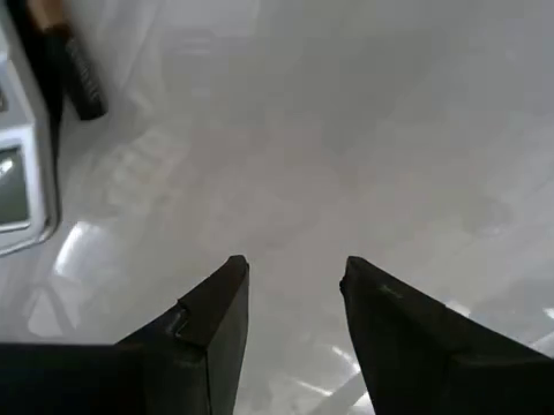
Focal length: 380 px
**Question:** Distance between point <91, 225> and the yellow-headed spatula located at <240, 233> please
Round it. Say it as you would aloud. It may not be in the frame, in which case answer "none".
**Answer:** none

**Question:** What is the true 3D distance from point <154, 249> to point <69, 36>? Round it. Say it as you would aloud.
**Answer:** Nine centimetres

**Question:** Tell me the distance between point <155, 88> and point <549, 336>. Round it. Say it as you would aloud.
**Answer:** Twenty-one centimetres

